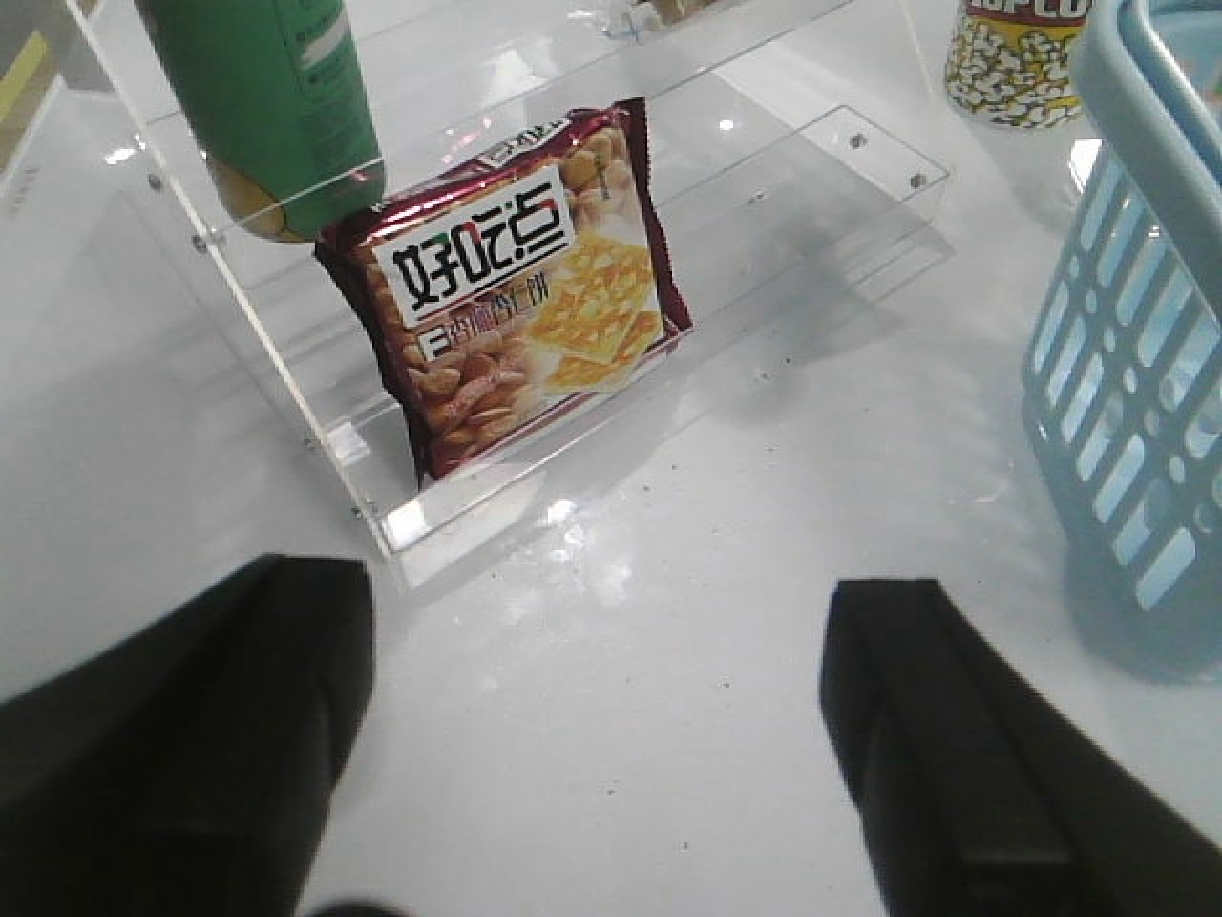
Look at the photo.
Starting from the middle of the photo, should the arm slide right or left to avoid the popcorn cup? Left
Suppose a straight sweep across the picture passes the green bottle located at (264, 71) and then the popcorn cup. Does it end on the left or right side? Right
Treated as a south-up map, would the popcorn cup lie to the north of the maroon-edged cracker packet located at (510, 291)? No
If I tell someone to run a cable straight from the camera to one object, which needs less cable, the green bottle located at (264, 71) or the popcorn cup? The green bottle
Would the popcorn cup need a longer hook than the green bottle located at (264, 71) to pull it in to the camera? Yes
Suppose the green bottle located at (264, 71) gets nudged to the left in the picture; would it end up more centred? No
